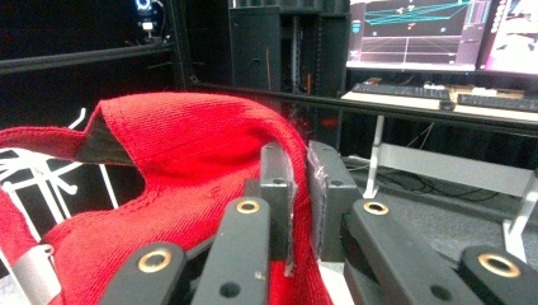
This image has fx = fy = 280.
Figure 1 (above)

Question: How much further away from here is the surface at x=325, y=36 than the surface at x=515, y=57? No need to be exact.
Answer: 594 mm.

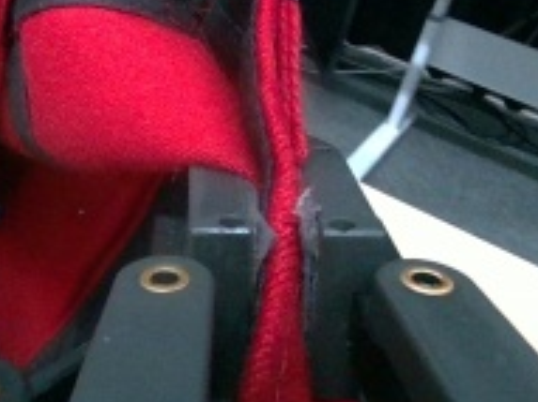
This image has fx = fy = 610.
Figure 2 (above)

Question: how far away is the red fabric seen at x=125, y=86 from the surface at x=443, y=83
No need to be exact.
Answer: 2195 mm.

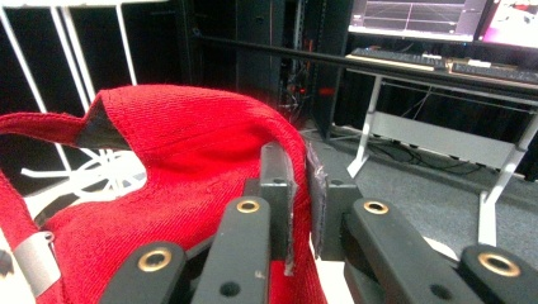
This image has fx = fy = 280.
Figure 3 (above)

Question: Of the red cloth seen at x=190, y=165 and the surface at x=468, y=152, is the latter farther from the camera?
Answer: Yep.

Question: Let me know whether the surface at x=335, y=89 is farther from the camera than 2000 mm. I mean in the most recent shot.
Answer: Nope.

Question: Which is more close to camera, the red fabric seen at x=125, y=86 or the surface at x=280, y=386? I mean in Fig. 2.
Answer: The surface at x=280, y=386.

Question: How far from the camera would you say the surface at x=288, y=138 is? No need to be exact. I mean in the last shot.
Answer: 113 mm.

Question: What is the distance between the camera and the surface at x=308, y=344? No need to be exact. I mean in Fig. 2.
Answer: 85 mm.

